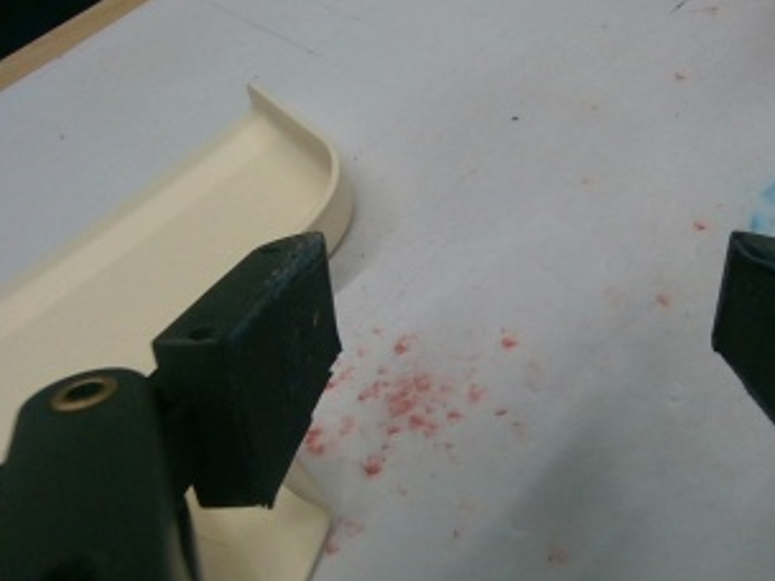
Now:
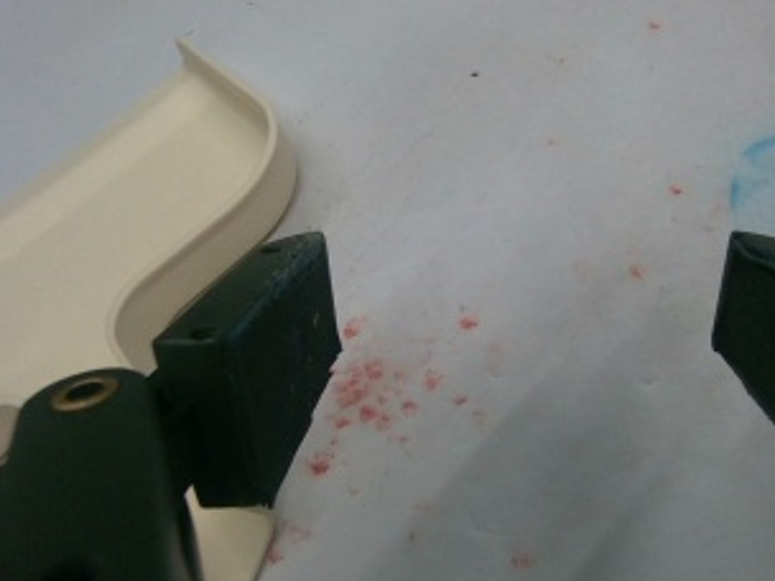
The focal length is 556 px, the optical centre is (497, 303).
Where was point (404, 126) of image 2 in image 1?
[450, 164]
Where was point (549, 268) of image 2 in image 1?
[583, 295]
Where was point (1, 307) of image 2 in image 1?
[87, 319]
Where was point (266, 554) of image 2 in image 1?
[323, 546]
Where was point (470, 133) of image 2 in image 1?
[510, 172]
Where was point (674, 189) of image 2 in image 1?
[698, 225]
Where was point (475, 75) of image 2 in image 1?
[515, 118]
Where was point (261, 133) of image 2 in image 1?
[323, 169]
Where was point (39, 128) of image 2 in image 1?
[121, 161]
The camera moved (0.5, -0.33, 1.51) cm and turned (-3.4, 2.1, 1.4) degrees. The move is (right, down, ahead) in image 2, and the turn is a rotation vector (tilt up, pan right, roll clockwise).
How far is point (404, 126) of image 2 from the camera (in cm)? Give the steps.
Same point in image 1: (450, 164)
Lens distortion: small
With the camera's turn undone = (450, 164) rotated by (3.4, -2.1, -1.4) degrees = (425, 129)
Shift in x = 425 - 404 = 21 px
Pixels from centre = 425 - 497 = -72 px
Depth = (focal length * move right - pixels from centre * move ahead) / shift = (556 * 0.5 - (-72) * 1.51) / 21 = (278 - (-108.72)) / 21 = 386.72 / 21 = 18.4 cm
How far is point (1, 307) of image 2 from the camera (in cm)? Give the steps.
Same point in image 1: (87, 319)
Lens distortion: small
With the camera's turn undone = (87, 319) rotated by (3.4, -2.1, -1.4) degrees = (55, 297)
Shift in x = 55 - 1 = 54 px
Pixels from centre = 55 - 497 = -442 px
Depth = (focal length * move right - pixels from centre * move ahead) / shift = (556 * 0.5 - (-442) * 1.51) / 54 = (278 - (-667.42)) / 54 = 945.42 / 54 = 17.5 cm
